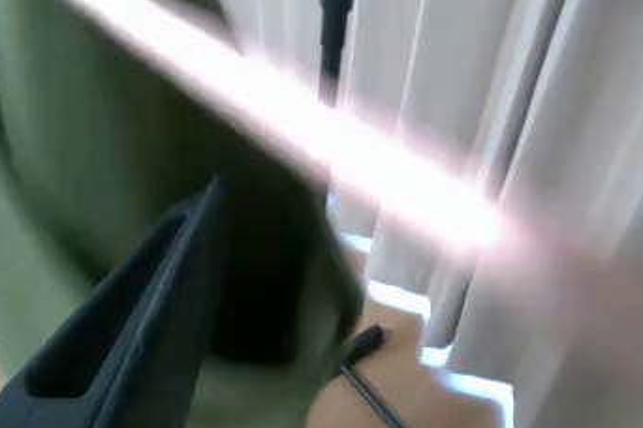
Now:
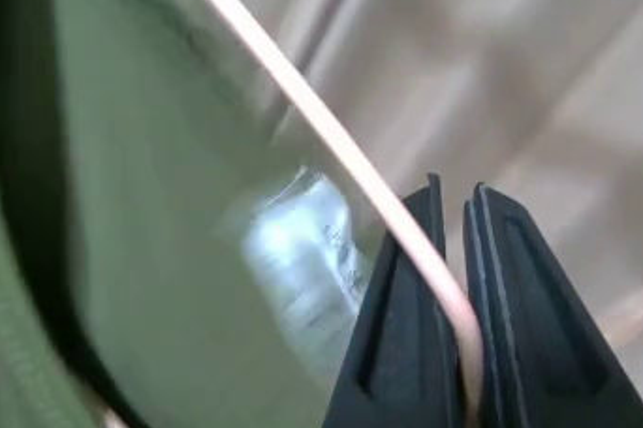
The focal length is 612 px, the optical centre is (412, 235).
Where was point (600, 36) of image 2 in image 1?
out of view
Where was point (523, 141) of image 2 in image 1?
out of view
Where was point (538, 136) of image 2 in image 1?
out of view
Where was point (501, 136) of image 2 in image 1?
out of view
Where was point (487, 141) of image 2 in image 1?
out of view
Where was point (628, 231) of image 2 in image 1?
out of view
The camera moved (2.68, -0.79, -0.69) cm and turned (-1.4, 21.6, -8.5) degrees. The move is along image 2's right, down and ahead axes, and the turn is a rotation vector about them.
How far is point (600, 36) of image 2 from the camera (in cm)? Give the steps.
Match in image 1: out of view, so can't triangulate
Estimated depth ~ 51.8 cm
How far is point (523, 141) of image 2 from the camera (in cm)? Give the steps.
Match in image 1: out of view, so can't triangulate
Estimated depth ~ 60.5 cm
